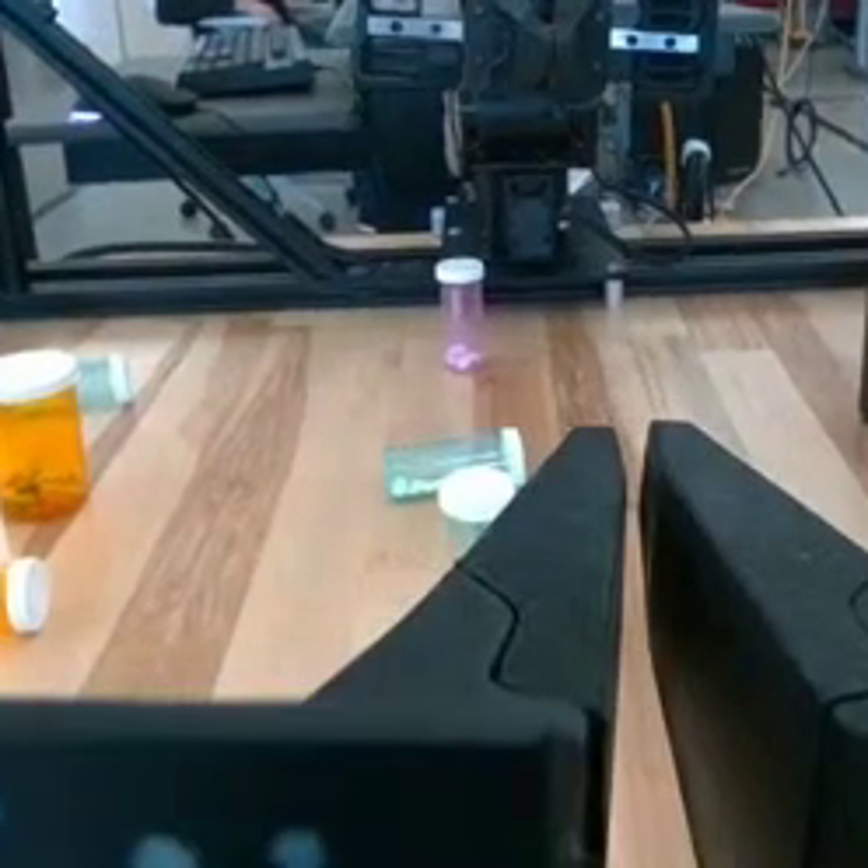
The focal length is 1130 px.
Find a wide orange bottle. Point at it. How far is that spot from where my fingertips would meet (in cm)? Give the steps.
Where the fingertips would meet: at (634, 472), depth ~ 10.9 cm
Wide orange bottle: at (29, 432), depth ~ 49.3 cm
Forward = object depth - fingertip depth = 49.3 - 10.9 = 38.4 cm
Right of the fingertips ~ -22.7 cm
Down from the fingertips ~ 4.8 cm
Total distance = sqrt(forward**2 + right**2 + down**2) = sqrt(38.4**2 + (-22.7)**2 + 4.8**2) = 44.9 cm
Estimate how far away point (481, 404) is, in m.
0.616
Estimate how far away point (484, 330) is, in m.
0.721
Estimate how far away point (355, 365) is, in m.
0.671
